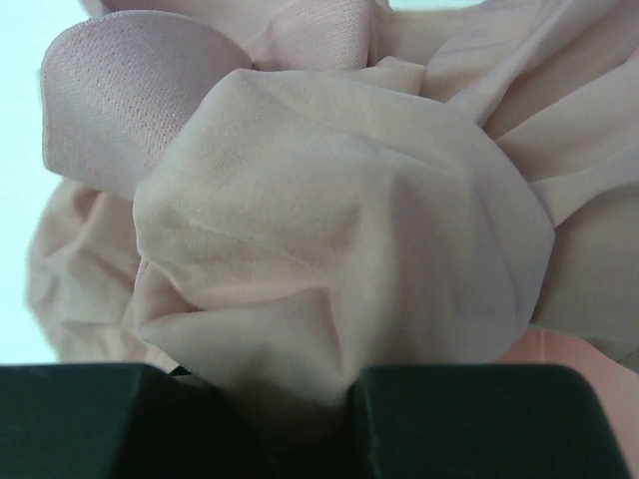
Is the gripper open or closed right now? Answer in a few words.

Partly open, around some fabric

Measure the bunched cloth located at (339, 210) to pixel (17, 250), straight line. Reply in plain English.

A string stretched from the bunched cloth located at (339, 210) to pixel (17, 250) would measure 38.7 cm.

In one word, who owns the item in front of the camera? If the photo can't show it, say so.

Unknown

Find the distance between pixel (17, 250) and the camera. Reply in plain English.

Pixel (17, 250) has a depth from the camera of 34.7 cm.

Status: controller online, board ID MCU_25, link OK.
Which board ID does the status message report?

The reported board ID is MCU_25.

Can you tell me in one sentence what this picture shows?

A close-up of bunched, pale pinkish-beige fabric at the dark jaws of a gripper, against a pale bluish-white background.

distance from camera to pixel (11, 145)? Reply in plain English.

Pixel (11, 145) sits 36.8 cm from the camera.

